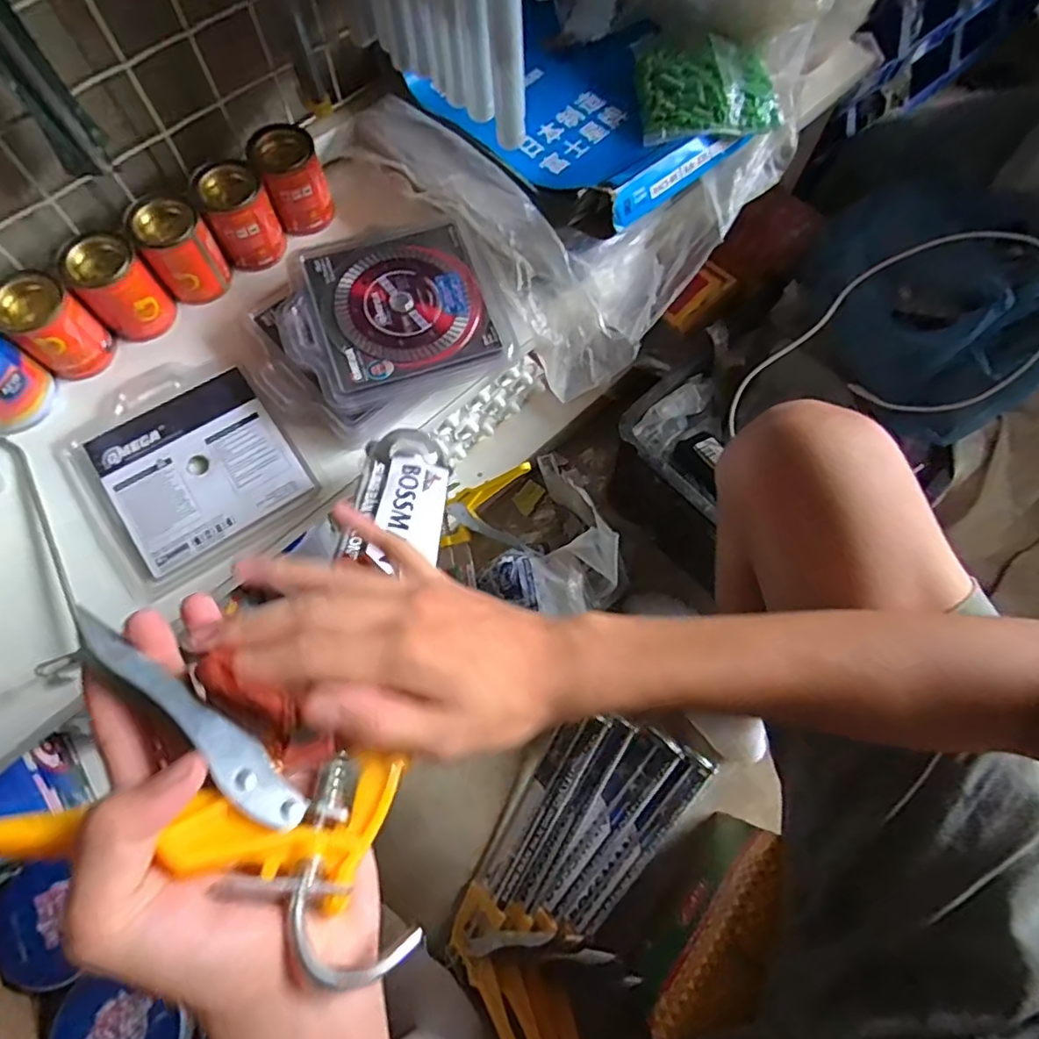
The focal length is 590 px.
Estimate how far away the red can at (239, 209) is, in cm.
50.1
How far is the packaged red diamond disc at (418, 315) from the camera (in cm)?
48.6
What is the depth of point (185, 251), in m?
0.462
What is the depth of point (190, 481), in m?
0.455
